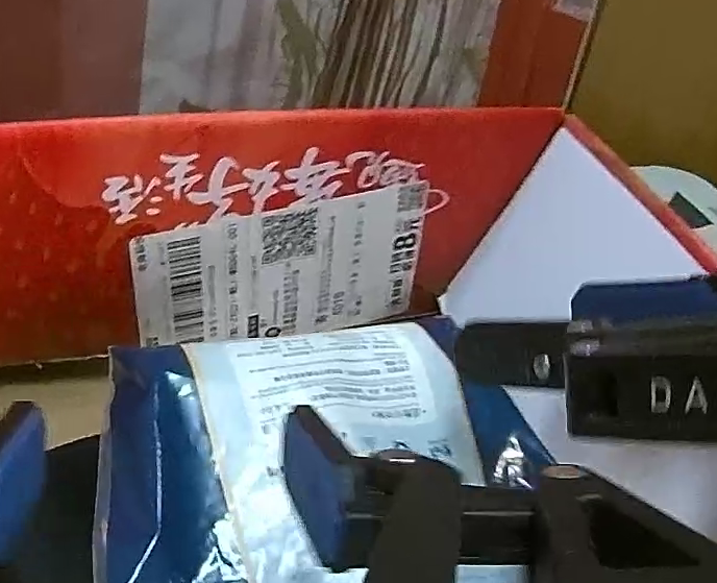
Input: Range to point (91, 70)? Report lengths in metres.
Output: 0.460 metres
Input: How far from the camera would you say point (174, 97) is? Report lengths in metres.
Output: 0.500 metres
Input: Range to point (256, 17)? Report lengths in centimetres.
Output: 48.3 centimetres
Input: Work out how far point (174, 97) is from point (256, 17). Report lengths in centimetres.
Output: 7.8 centimetres
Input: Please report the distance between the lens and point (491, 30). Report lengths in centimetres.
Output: 56.1 centimetres
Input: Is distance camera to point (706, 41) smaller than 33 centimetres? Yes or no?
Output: no
